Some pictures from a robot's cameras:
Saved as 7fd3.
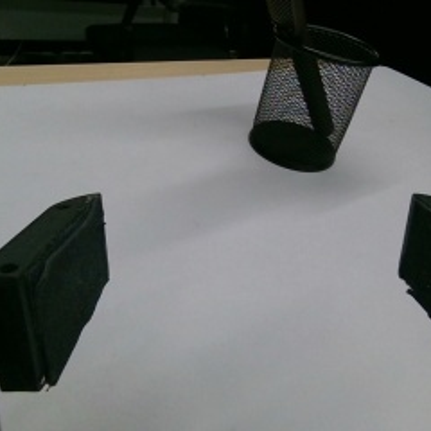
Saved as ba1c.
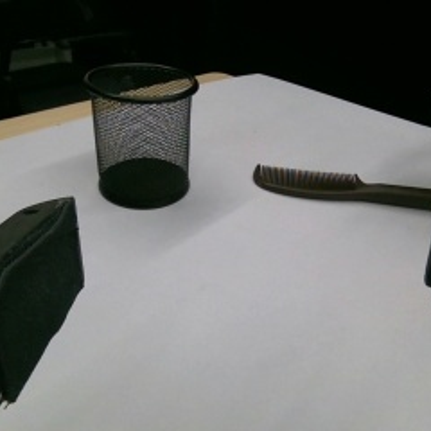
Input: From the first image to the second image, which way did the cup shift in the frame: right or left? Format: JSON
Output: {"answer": "left"}
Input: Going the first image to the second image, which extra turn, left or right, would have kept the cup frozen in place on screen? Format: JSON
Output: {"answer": "left"}
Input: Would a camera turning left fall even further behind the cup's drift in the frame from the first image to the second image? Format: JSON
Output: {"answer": "no"}
